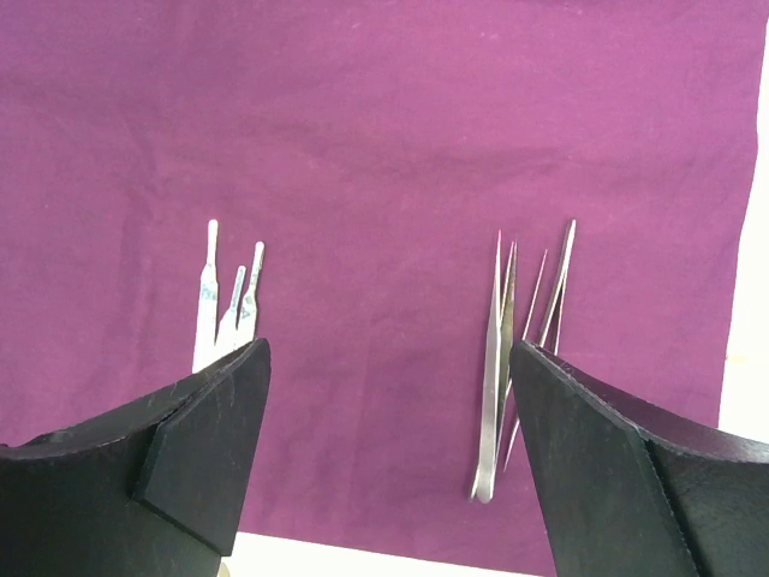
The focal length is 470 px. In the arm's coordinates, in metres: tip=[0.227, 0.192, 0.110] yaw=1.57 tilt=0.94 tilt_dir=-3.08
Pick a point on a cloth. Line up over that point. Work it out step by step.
Cloth: pixel (364, 137)
Spot straight below the gripper: (405, 341)
Error right in the picture ≈ -0.021 m
Error up in the picture ≈ 0.105 m
Picture right, in the arm's axes = (cos(yaw), sin(yaw)) = (cos(1.57), sin(1.57)) = (0.001, 1.000)
Picture up, in the arm's axes = (-sin(yaw), cos(yaw)) = (-1.000, 0.001)
Move = error right × picture right + error up × picture up = -0.021 × (0.001, 1.000) + 0.105 × (-1.000, 0.001) = (-0.105, -0.021) m
New position = tip + move = (0.227, 0.192) + (-0.105, -0.021) = (0.122, 0.171) m
Length of the move = √((-0.105)² + (-0.021)²) = 0.107 m
Already lined up (within 0.02 m)? 0.107 ≥ 0.02, so no
